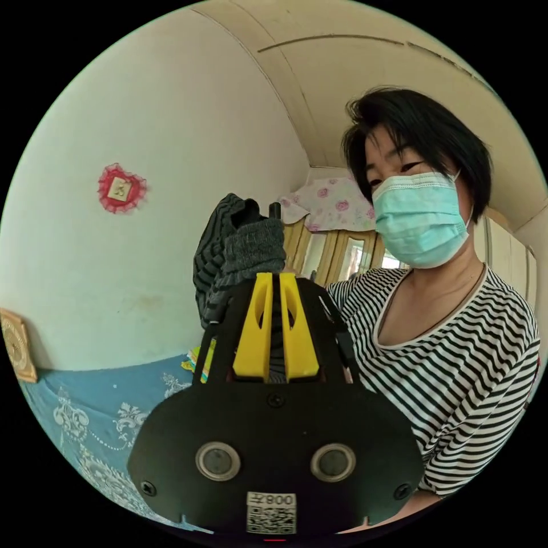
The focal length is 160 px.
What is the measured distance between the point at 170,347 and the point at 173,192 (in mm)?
1194

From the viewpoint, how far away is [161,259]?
91.8cm

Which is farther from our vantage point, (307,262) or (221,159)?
(307,262)

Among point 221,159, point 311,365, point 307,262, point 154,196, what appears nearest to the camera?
point 311,365

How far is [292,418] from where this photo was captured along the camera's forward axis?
0.04 metres

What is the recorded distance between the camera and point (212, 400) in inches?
1.78

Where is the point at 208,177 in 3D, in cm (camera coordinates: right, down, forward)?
(-51.7, -76.6, 102.1)

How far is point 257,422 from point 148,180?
1198mm

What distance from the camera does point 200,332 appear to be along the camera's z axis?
1363 millimetres

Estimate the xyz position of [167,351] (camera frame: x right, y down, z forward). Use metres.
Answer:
(-0.912, 0.606, 1.082)

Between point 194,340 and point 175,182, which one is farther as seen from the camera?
point 194,340

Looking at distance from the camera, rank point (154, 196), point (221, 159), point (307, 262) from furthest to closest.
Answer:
point (307, 262), point (221, 159), point (154, 196)

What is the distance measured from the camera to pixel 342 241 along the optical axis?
1.36m

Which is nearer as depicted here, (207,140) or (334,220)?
(207,140)

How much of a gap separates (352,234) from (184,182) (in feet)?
4.64

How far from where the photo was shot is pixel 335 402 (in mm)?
45

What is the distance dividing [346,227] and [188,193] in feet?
4.20

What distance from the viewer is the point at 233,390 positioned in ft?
0.16

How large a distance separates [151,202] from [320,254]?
1.41 metres

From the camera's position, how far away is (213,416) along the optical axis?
40 millimetres

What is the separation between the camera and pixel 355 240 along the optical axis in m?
1.33

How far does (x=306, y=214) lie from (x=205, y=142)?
1.09m

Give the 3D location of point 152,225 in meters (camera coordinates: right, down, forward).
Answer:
(-0.786, -0.334, 0.804)
